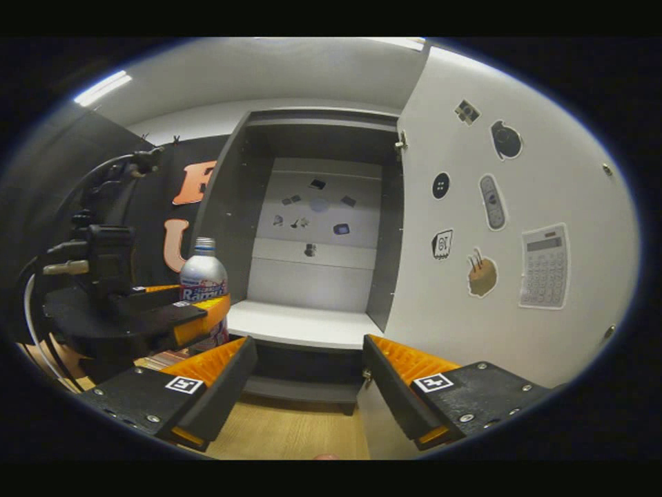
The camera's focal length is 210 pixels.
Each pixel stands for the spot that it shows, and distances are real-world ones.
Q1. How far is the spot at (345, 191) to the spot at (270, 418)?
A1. Approximately 0.778 metres

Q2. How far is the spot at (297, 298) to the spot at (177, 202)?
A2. Approximately 0.853 metres

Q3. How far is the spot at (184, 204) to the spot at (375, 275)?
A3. Approximately 0.970 metres

